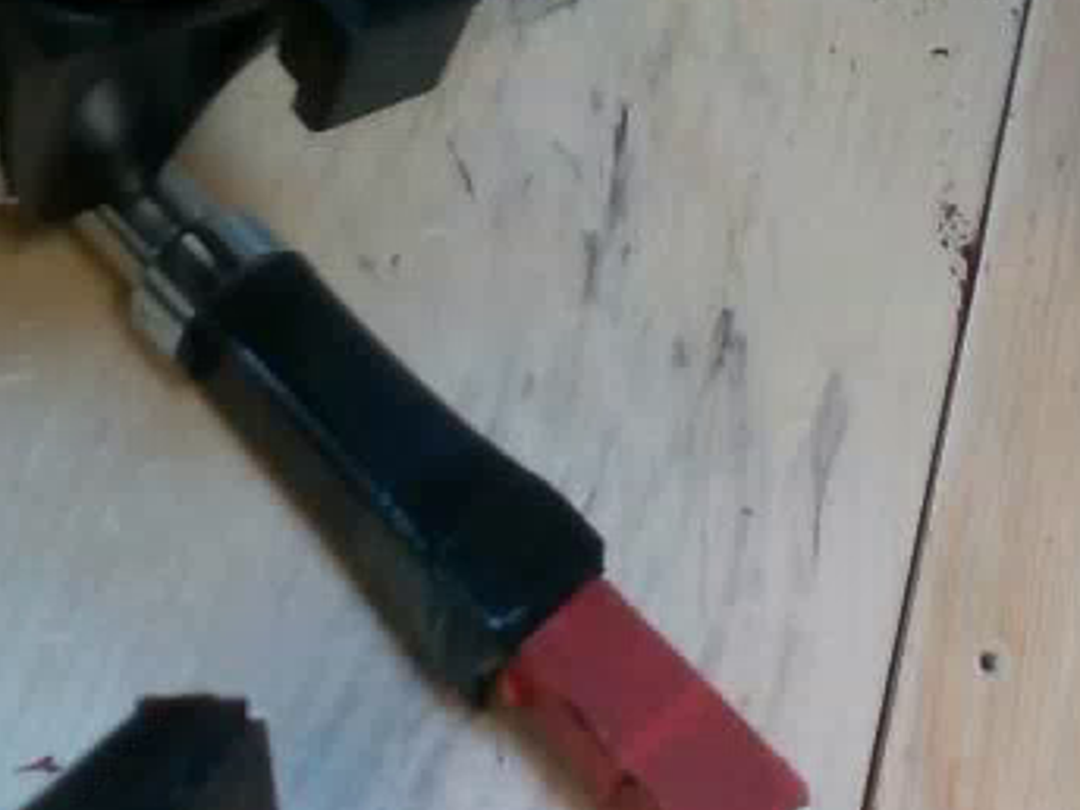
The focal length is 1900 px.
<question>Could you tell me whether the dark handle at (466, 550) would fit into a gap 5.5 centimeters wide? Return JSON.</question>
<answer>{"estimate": true}</answer>
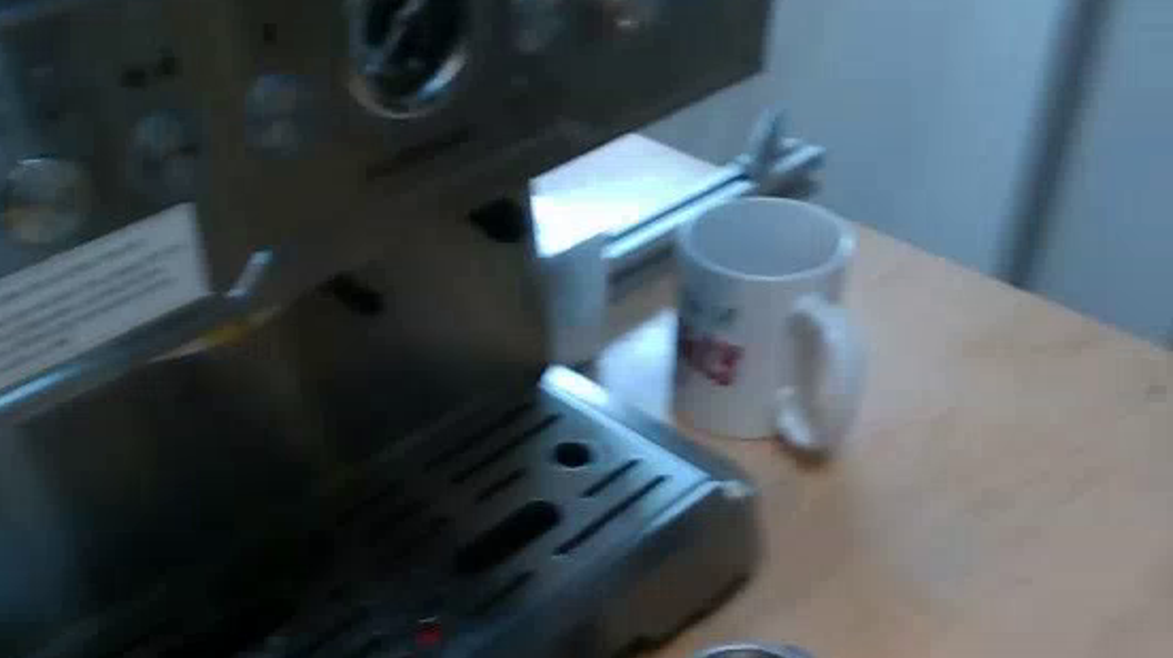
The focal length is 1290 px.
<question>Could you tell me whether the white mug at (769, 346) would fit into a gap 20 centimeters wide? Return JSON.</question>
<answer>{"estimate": true}</answer>
